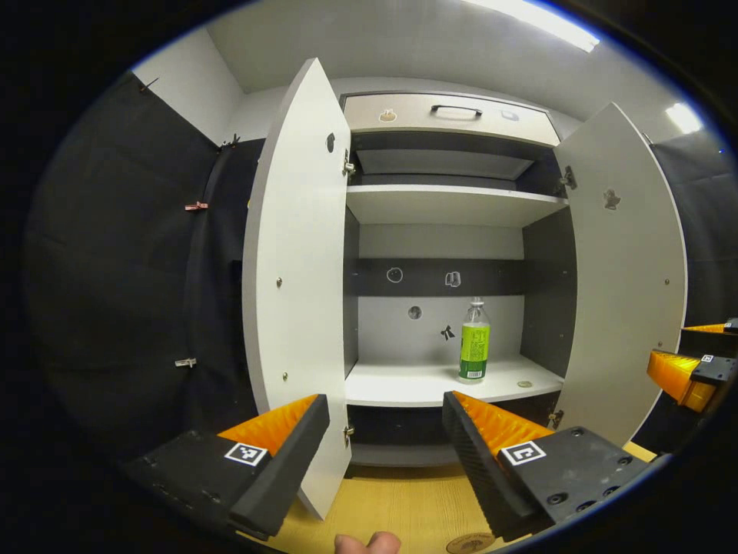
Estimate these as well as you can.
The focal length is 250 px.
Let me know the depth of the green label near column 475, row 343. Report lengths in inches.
about 18.3 in
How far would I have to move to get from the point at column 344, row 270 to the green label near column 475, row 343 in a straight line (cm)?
about 32.9 cm
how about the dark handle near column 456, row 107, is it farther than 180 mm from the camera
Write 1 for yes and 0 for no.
1
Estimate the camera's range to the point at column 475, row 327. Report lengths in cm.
about 46.6 cm
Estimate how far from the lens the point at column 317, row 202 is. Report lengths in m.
about 0.300 m
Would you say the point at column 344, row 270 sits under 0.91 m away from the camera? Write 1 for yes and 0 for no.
1
